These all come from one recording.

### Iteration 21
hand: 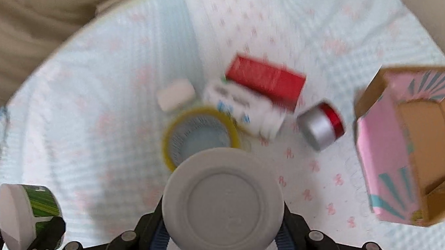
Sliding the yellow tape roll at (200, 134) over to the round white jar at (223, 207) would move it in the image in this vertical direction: down.
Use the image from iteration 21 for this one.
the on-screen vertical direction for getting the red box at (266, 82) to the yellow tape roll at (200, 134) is down

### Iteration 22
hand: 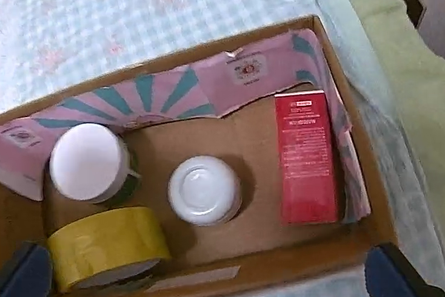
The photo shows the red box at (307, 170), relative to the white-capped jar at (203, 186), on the right.
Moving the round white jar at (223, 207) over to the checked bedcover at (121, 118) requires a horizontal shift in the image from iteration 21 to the left.
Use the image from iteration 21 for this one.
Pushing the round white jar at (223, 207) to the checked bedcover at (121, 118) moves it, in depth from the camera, farther
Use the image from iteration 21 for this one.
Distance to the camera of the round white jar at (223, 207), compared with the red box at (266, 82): closer.
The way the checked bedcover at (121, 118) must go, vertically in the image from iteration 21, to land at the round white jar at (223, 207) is down.
